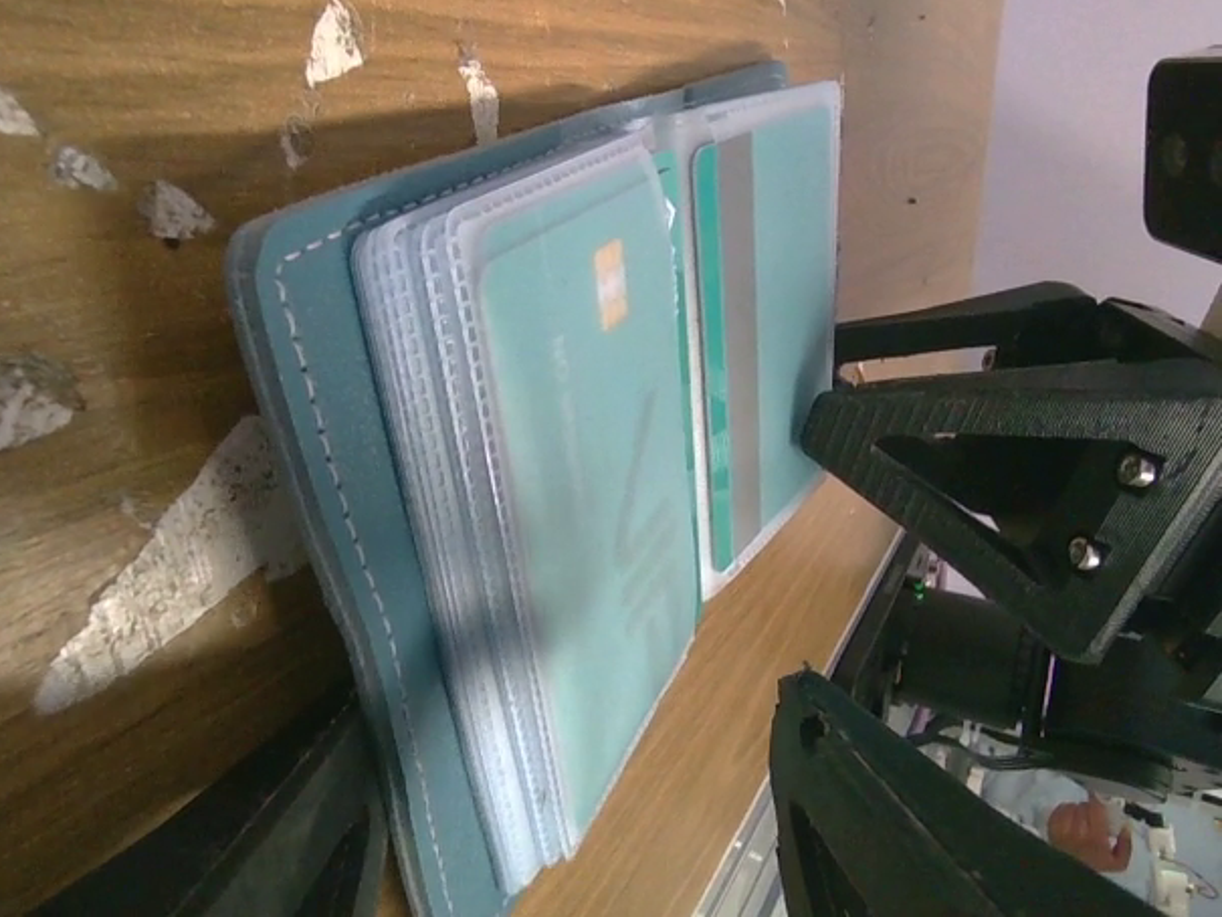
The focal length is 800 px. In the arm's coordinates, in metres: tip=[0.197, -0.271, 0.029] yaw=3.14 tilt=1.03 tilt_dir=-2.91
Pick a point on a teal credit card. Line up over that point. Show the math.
Teal credit card: at (762, 184)
Where the gripper would land: (517, 703)
Offset right in the picture ~ 0.077 m
Offset up in the picture ~ 0.066 m
Picture right, in the arm's axes = (cos(yaw), sin(yaw)) = (cos(3.14), sin(3.14)) = (-1.000, 0.002)
Picture up, in the arm's axes = (-sin(yaw), cos(yaw)) = (-0.002, -1.000)
Move = offset right * picture right + offset up * picture up = 0.077 * (-1.000, 0.002) + 0.066 * (-0.002, -1.000) = (-0.077, -0.066) m
New position = tip + move = (0.197, -0.271) + (-0.077, -0.066) = (0.120, -0.337) m
Distance to move = sqrt((-0.077)**2 + (-0.066)**2) = 0.101 m
Lined up already (within 0.02 m)? 0.101 >= 0.02, so no
